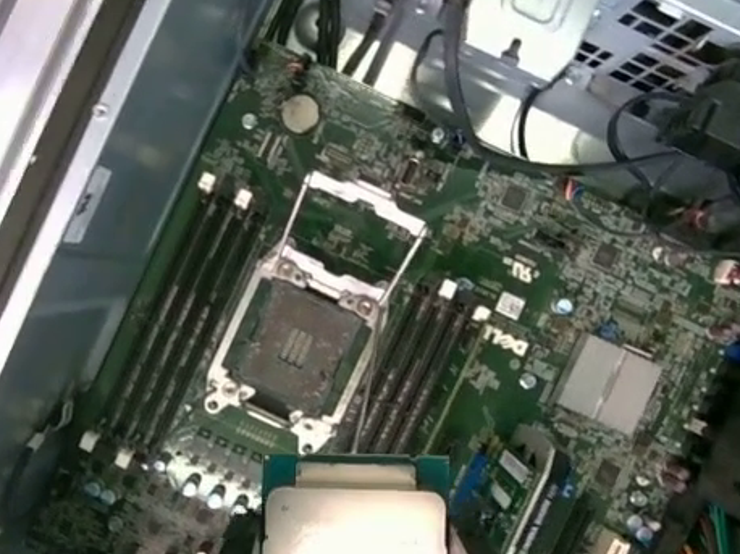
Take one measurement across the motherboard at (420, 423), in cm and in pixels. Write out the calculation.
True span: about 30.7 cm
Opposite edges: (138, 290), (655, 535)
Span in pixels = sqrt((655 - 138)^2 + (535 - 290)^2) = 572 px
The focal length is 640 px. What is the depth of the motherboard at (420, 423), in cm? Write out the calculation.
Depth = focal length * true span / span in pixels = 640 * 30.7 / 572 = 34.3 cm
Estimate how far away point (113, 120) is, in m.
0.20
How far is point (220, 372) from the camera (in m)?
0.34
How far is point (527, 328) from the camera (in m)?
0.35
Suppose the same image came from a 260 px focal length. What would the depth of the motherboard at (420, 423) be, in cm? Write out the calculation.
Depth = focal length * true span / span in pixels = 260 * 30.7 / 572 = 14.0 cm
